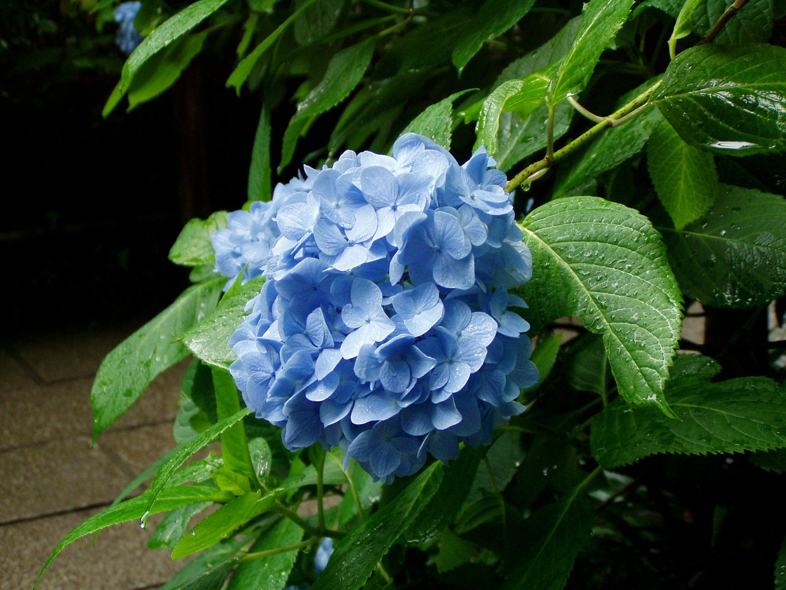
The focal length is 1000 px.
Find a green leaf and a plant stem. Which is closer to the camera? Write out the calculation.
Green leaf: pixel (608, 286), depth: about 45.1 cm
Plant stem: pixel (584, 138), depth: about 50.9 cm
Depths: 45.1 < 50.9
Answer: green leaf
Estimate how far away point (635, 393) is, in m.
0.426
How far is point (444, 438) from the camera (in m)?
0.450
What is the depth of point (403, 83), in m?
0.673
